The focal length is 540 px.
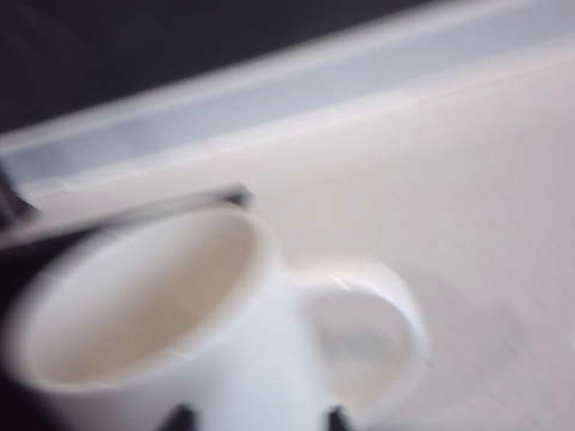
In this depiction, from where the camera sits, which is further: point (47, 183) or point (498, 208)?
point (47, 183)

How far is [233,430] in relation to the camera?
15.5cm

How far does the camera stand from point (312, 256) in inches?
12.53

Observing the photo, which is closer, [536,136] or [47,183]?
[536,136]

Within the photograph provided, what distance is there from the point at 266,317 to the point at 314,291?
23 mm

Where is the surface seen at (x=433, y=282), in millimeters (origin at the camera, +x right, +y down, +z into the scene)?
(73, 34, 265)

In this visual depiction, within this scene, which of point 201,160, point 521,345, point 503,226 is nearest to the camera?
point 521,345

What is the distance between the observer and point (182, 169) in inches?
20.02

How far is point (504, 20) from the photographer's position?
1.432 ft

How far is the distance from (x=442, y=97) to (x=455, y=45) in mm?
46

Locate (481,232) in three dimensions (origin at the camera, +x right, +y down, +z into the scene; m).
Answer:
(0.104, 0.009, 0.284)

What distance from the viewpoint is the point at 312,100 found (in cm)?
48.8

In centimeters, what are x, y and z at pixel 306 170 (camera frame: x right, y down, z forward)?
(1.5, -3.5, 41.8)

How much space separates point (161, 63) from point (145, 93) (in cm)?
3.5

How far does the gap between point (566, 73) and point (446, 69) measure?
0.312ft

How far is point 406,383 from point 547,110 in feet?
0.829

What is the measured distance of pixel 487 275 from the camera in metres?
0.256

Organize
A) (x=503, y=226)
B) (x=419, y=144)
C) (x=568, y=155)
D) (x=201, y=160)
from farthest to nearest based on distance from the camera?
(x=201, y=160) → (x=419, y=144) → (x=568, y=155) → (x=503, y=226)

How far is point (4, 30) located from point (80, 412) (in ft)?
1.514

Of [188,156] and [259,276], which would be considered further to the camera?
[188,156]

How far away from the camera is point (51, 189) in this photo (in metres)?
0.568

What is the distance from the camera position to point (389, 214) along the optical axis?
12.92 inches

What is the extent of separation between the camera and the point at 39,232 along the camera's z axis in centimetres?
49.4
